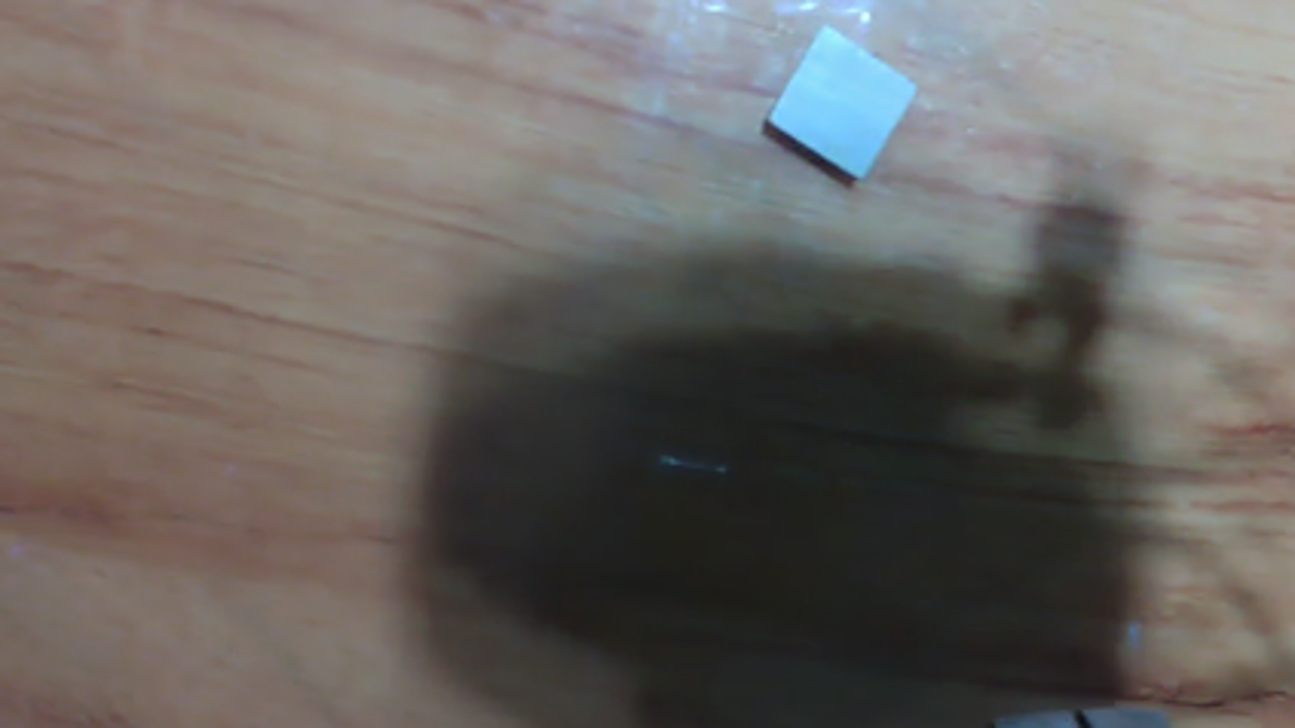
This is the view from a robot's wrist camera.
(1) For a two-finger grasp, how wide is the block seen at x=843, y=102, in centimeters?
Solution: 3.0cm
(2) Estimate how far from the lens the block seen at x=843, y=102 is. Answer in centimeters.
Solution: 36.6cm
